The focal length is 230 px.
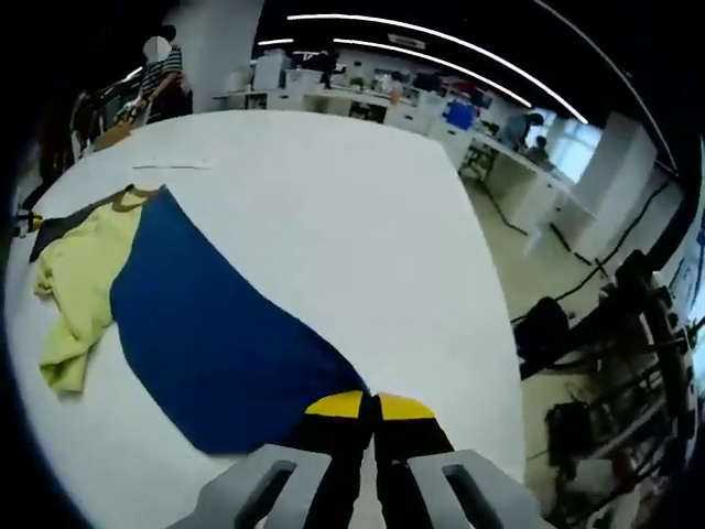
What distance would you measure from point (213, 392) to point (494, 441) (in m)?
0.196

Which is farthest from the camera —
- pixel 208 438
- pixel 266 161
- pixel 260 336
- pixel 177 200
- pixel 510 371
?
pixel 266 161

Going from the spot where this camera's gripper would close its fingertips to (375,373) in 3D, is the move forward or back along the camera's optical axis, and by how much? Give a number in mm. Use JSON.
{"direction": "forward", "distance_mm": 21}

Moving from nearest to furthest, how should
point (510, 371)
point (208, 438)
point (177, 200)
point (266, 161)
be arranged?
point (208, 438)
point (510, 371)
point (177, 200)
point (266, 161)

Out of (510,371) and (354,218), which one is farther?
(354,218)

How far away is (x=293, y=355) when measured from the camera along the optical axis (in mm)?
138

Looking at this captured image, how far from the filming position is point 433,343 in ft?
0.564

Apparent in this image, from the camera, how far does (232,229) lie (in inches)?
8.14

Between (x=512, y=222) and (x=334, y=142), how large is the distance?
2.416 meters

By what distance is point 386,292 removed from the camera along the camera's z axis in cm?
19.5

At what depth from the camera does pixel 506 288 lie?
4.892 ft

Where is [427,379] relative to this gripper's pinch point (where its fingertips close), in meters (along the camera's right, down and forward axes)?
(0.034, 0.013, 0.024)

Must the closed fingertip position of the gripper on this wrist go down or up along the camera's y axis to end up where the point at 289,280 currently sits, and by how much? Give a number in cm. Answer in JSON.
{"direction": "up", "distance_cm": 5.8}

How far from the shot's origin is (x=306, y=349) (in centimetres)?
14.1

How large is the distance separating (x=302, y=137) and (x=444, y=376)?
1.670 feet

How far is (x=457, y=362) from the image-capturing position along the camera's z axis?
6.47 inches

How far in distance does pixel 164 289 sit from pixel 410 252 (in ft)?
0.770

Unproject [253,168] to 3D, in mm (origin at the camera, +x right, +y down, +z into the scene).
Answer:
(-168, -176, 298)

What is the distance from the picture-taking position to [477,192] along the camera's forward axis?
2.553m

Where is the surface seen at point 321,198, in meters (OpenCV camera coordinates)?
(-0.052, -0.102, 0.267)

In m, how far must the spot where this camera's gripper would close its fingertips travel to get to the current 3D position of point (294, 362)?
0.055

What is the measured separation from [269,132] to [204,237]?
393 millimetres

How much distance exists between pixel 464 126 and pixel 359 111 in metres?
2.712

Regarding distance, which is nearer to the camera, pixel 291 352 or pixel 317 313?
pixel 291 352

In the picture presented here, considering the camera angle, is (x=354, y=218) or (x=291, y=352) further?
(x=354, y=218)

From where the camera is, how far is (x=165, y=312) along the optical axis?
0.433 ft

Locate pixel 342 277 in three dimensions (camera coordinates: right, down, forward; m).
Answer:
(-0.018, -0.005, 0.196)
